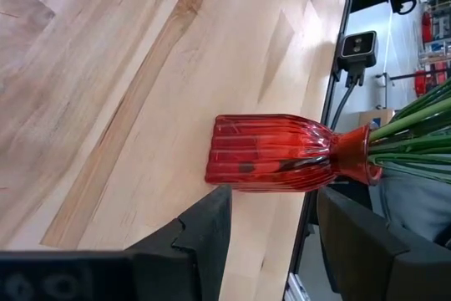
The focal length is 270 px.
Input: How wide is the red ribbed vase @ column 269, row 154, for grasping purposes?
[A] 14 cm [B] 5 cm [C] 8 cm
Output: B
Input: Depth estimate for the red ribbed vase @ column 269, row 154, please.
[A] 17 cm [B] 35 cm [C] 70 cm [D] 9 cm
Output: A
